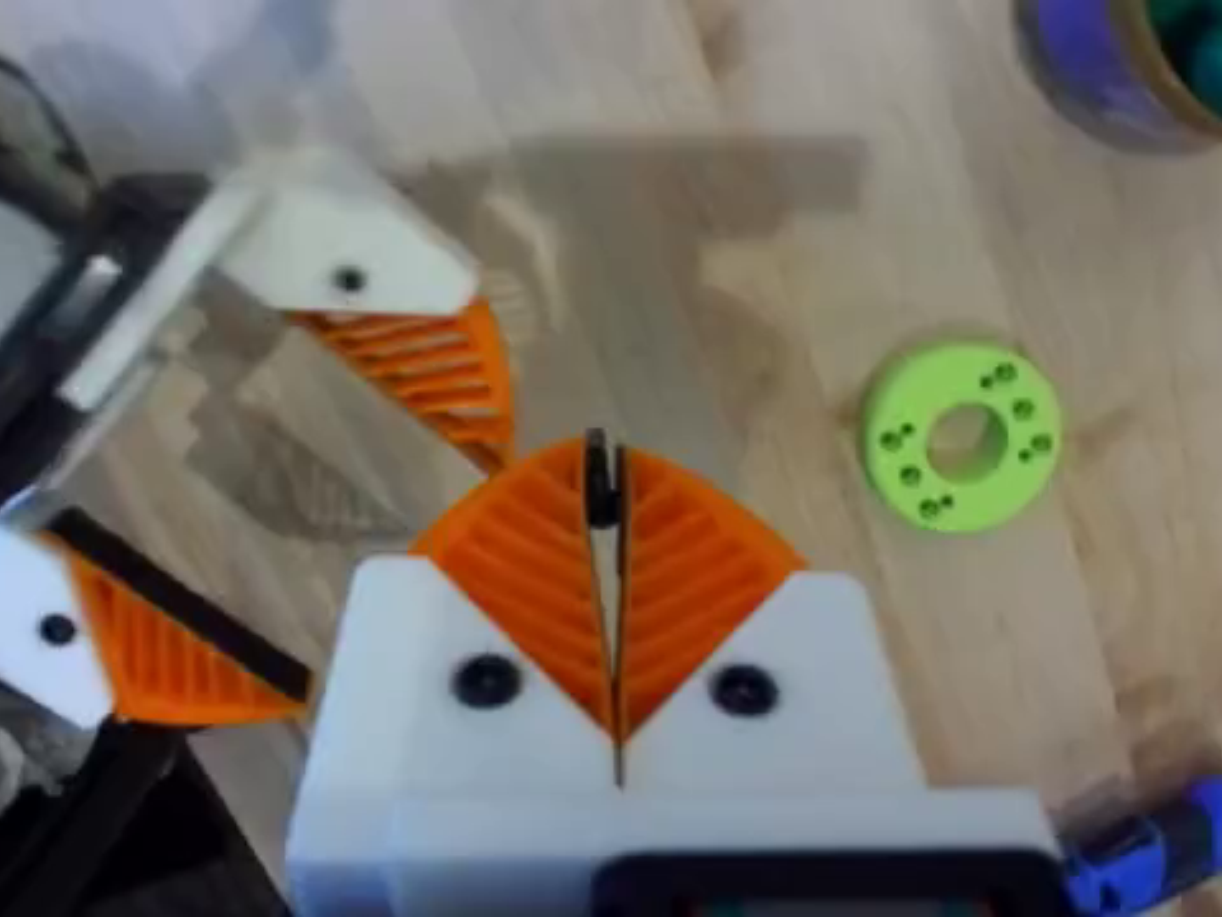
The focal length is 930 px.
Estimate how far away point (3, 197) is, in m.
0.218
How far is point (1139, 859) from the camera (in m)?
0.473
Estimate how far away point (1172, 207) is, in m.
0.412
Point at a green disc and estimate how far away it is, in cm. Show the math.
Position in the image: (961, 492)
Edge pixels: (859, 436), (1060, 436)
Size in pixels = 1060 - 859 = 201 px
Real size ~ 9.1 cm
Distance from the camera = focal length * real size / size in pixels = 930 * 9.1 / 201 = 42.1 cm
